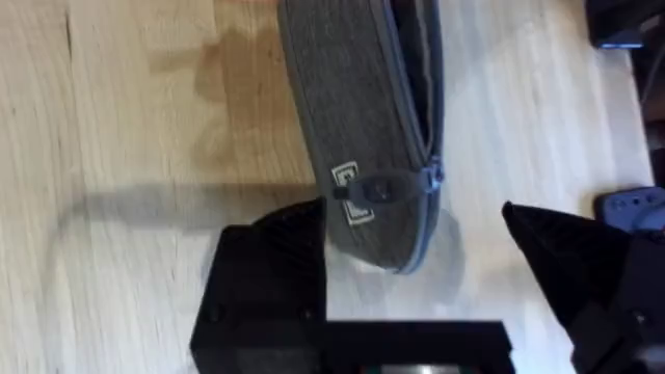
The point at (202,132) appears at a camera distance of 257 mm.
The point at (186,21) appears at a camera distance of 263 mm.
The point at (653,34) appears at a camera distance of 328 mm.
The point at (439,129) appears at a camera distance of 197 mm.
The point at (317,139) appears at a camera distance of 245 mm.
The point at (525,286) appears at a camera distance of 302 mm.
